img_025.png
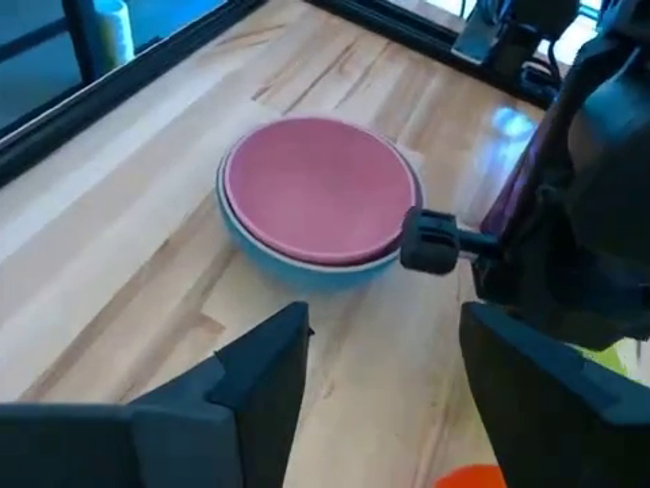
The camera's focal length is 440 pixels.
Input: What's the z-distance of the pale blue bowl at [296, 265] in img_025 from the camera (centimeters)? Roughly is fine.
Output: Roughly 32 centimetres
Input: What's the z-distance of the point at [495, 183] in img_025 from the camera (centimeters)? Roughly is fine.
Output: Roughly 52 centimetres
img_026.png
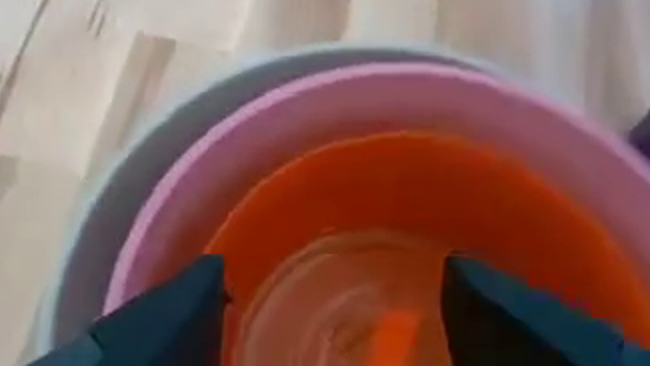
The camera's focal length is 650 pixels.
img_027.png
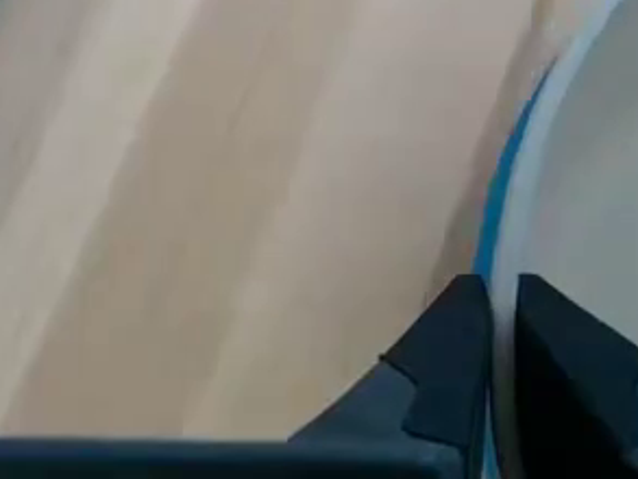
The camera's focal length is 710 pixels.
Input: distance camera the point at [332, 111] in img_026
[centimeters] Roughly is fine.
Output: Roughly 18 centimetres
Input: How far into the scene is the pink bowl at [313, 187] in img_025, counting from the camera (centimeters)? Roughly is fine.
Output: Roughly 40 centimetres
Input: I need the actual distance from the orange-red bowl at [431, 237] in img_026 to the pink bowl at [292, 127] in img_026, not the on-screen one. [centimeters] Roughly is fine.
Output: Roughly 6 centimetres
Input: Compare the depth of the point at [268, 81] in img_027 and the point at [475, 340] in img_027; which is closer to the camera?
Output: The point at [475, 340] in img_027
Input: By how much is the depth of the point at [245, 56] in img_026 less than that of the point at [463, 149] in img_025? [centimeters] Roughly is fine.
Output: 27 centimetres
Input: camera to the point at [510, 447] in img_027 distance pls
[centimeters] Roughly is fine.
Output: Roughly 9 centimetres
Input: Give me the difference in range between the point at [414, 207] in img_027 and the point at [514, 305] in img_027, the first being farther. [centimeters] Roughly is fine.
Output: Roughly 10 centimetres
